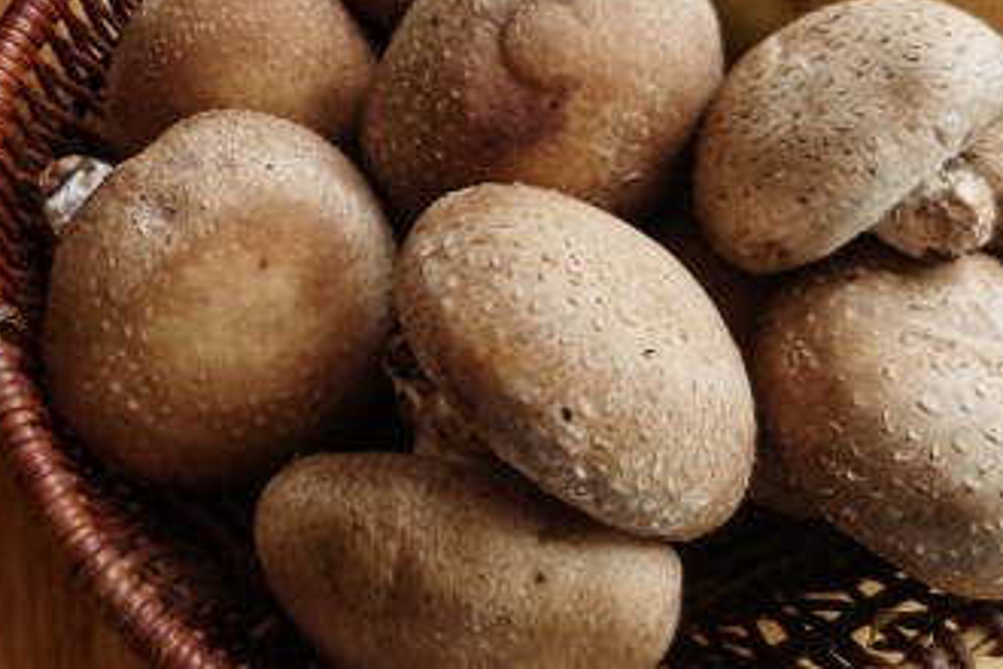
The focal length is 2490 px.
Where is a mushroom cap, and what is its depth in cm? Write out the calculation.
Position in the image: (220, 302)
Endpoints: (117, 469), (323, 141)
Apparent size = √((323 - 117)² + (469 - 141)²) = 387 px
True size ≈ 5.7 cm
Depth = focal length · true size / apparent size = 2490 · 5.7 / 387 = 36.7 cm
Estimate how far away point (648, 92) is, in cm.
36.9
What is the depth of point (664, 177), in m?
0.376
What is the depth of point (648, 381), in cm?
32.8
